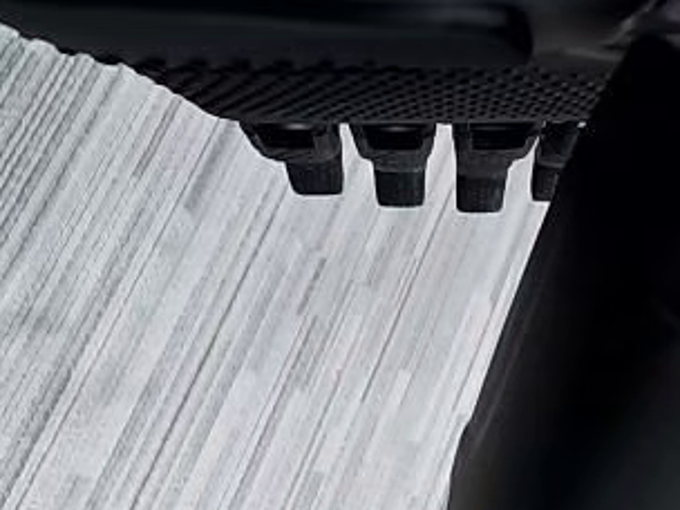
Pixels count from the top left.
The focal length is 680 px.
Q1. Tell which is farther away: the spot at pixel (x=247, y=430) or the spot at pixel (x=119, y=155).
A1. the spot at pixel (x=247, y=430)

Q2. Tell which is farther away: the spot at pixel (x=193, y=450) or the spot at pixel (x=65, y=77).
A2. the spot at pixel (x=193, y=450)

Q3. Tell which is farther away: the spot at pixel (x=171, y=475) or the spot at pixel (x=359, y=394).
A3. the spot at pixel (x=359, y=394)

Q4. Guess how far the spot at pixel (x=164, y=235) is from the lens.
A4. 803 millimeters

